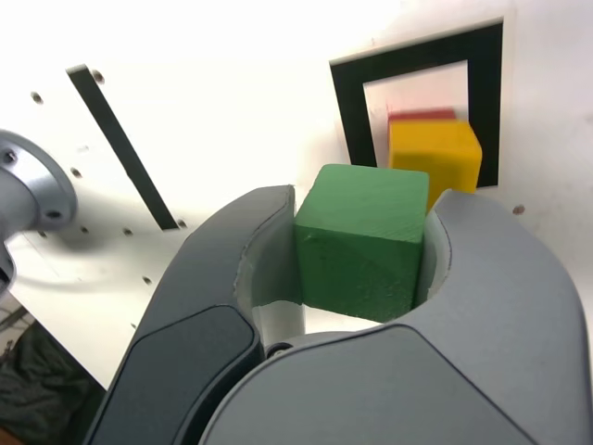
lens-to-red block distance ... 23.0 cm
